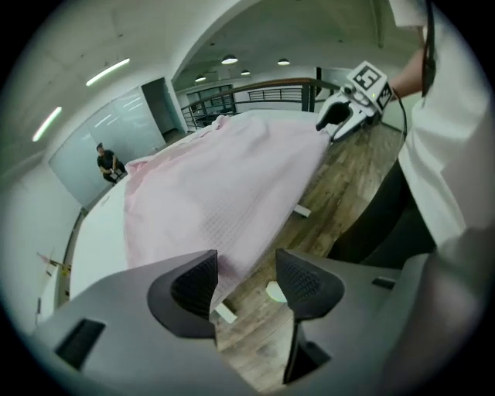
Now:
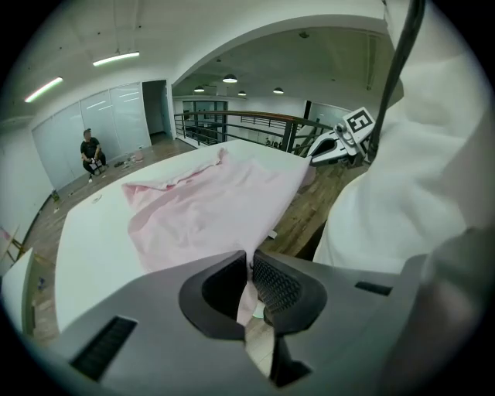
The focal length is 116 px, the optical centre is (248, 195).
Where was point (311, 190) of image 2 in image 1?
[340, 160]
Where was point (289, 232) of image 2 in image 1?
[323, 208]
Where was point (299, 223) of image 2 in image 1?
[333, 198]
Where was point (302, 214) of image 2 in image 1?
[335, 187]
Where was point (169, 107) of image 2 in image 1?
[174, 103]
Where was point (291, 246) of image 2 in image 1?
[327, 224]
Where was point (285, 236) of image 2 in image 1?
[319, 213]
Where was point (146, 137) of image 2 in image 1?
[159, 137]
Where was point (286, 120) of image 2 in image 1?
[303, 82]
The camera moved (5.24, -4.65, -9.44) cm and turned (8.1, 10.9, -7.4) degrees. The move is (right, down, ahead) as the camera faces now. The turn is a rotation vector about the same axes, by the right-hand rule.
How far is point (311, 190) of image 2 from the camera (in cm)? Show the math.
Match in image 1: (340, 160)
Lens distortion: too large to triangulate
Depth by eye ≈ 177.2 cm
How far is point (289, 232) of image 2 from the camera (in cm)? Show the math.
Match in image 1: (323, 208)
Lens distortion: too large to triangulate
Depth by eye ≈ 117.9 cm
